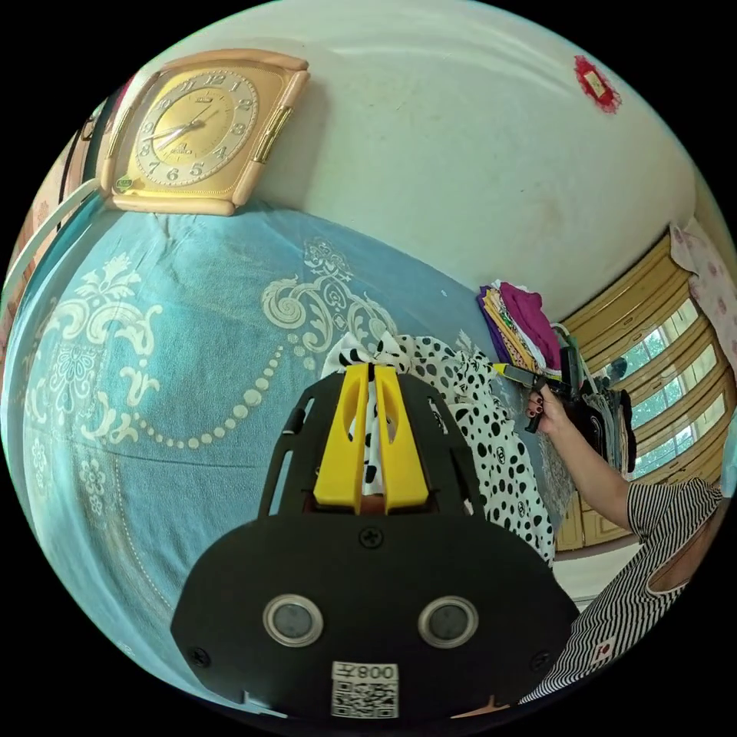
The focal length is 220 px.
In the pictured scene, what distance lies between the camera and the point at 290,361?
0.864 feet

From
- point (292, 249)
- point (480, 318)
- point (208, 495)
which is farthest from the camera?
point (480, 318)

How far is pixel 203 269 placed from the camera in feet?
0.779

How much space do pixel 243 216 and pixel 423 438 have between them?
1.648ft

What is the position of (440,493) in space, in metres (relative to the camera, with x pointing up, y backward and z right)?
(-0.038, -0.062, 0.022)

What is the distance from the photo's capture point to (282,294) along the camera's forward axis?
30.0cm

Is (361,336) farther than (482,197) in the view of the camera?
No

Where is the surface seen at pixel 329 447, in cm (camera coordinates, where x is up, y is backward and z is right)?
(-2.7, -7.6, -1.6)

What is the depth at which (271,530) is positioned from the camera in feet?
0.152

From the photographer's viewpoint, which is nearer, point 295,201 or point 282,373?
point 282,373

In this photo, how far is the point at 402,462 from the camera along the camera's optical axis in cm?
7.2

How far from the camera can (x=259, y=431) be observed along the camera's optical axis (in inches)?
8.09

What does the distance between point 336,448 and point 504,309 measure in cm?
78.1

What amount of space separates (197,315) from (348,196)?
0.463m

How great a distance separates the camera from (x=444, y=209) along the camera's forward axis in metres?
0.498

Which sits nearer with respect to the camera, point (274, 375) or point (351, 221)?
point (274, 375)

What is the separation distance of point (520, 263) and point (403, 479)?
1.052 meters

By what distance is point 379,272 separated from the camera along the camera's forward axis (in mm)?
465

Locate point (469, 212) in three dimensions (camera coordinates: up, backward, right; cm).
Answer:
(50.1, -51.1, 30.1)

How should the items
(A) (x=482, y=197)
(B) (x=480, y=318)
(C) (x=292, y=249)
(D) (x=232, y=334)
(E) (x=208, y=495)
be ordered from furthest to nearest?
1. (B) (x=480, y=318)
2. (A) (x=482, y=197)
3. (C) (x=292, y=249)
4. (D) (x=232, y=334)
5. (E) (x=208, y=495)

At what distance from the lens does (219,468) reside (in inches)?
6.55

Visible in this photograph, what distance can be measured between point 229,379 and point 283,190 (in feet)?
1.568
